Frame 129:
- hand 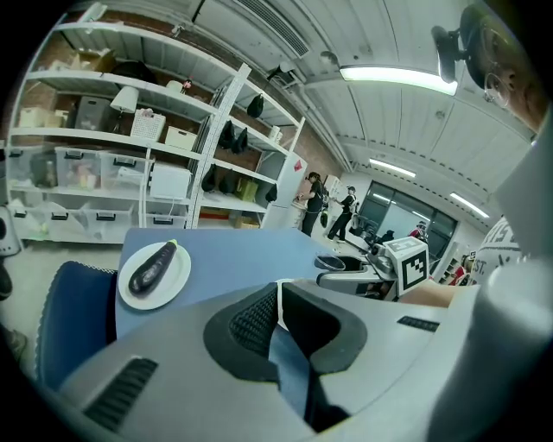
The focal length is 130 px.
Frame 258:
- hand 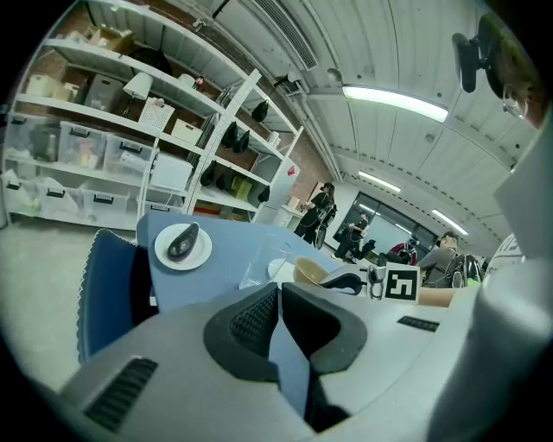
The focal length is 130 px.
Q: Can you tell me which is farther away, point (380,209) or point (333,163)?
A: point (380,209)
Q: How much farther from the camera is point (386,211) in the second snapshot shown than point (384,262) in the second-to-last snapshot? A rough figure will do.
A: 3.78 m
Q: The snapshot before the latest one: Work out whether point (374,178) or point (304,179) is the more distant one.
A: point (374,178)
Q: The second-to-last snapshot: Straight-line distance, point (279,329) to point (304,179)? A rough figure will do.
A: 3.22 m
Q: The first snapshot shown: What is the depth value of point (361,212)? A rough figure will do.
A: 4.34 m
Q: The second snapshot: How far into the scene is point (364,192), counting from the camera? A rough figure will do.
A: 4.41 m
